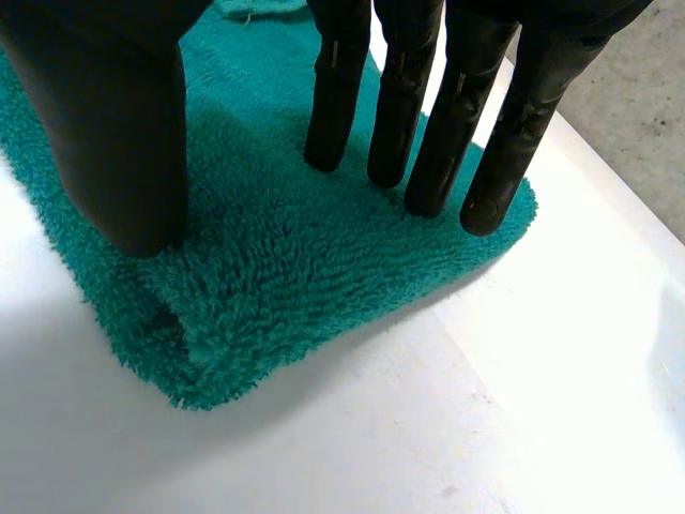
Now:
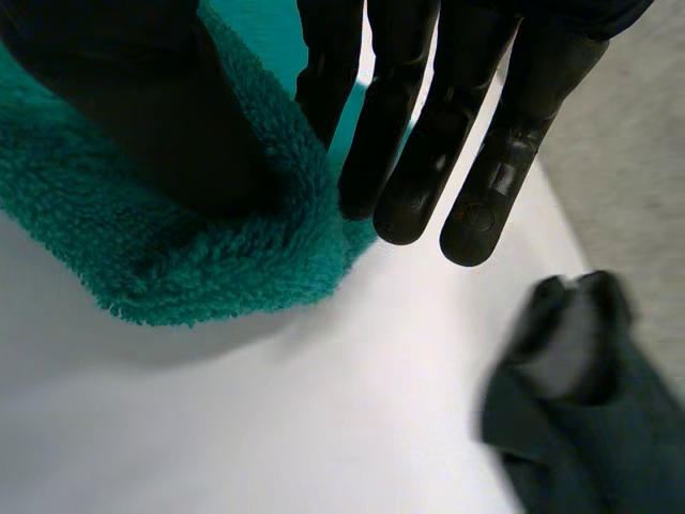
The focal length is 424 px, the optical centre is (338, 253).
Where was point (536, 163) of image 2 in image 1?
[647, 210]
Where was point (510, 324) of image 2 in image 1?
out of view
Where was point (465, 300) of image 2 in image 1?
[658, 406]
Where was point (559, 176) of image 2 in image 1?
[678, 219]
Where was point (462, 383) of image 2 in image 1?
out of view
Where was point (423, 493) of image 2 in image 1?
out of view
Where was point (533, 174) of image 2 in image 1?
[651, 224]
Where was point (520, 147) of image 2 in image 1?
moved
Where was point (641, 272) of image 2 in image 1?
out of view
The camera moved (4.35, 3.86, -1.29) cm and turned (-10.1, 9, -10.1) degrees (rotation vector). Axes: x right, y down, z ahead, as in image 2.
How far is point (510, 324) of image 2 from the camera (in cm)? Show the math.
In image 1: out of view, so can't triangulate
Estimated depth ≈ 34.0 cm
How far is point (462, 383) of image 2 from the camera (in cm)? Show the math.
In image 1: out of view, so can't triangulate
Estimated depth ≈ 26.4 cm
